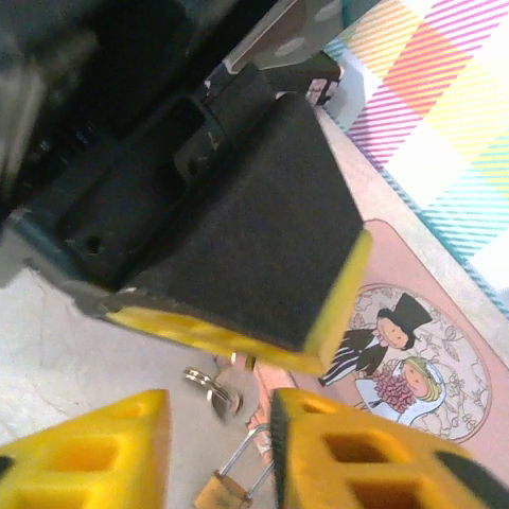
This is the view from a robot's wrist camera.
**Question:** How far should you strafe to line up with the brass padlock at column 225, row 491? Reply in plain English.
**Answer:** Roughly 0.5 cm to the right for the brass padlock at column 225, row 491.

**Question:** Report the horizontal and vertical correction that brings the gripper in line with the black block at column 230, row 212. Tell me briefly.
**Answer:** That's 0.1 cm to the right and 4.6 cm up.

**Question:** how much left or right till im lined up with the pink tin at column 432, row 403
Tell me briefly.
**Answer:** Just about 14.0 cm to the right.

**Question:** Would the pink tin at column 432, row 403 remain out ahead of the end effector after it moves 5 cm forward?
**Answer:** yes

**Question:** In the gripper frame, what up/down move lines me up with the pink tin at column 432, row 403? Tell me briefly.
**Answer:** Move the gripper 13.3 cm down.

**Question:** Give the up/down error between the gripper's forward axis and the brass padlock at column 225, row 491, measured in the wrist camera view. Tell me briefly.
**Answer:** Offset is 17.3 cm down.

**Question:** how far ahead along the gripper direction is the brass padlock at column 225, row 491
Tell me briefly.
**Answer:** 9.9 cm or so.

